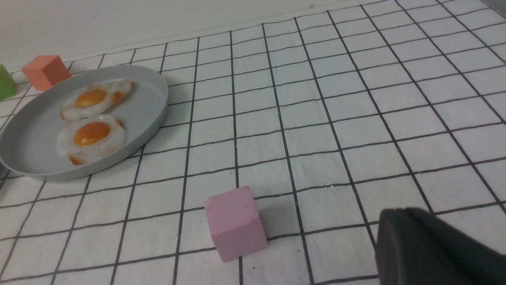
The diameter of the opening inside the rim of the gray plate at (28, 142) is 17.8cm.
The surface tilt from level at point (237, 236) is 89 deg.
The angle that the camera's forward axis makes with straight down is 48 deg.
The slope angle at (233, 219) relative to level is 3 deg.
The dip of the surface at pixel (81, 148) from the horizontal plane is 10 deg.
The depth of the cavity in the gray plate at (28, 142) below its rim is 1.7cm.
